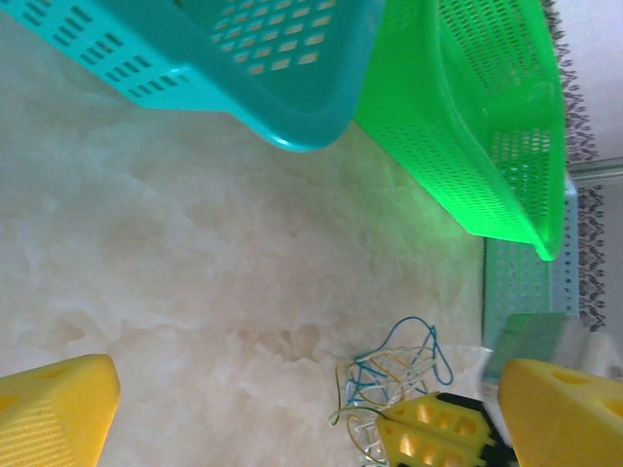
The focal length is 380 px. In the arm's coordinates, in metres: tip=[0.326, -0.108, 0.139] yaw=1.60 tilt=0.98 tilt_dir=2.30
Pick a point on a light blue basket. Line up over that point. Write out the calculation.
Light blue basket: pixel (282, 63)
Spot straight below the gripper: (104, 329)
Gap right in the picture ≈ 0.034 m
Gap up in the picture ≈ 0.114 m
Picture right, in the arm's axes = (cos(yaw), sin(yaw)) = (cos(1.60), sin(1.60)) = (-0.029, 1.000)
Picture up, in the arm's axes = (-sin(yaw), cos(yaw)) = (-1.000, -0.029)
Move = gap right · picture right + gap up · picture up = 0.034 · (-0.029, 1.000) + 0.114 · (-1.000, -0.029) = (-0.115, 0.031) m
New position = tip + move = (0.326, -0.108) + (-0.115, 0.031) = (0.211, -0.077) m
Distance to move = √((-0.115)² + 0.031²) = 0.119 m
Lined up before moving (within 0.02 m)? 0.119 ≥ 0.02, so no
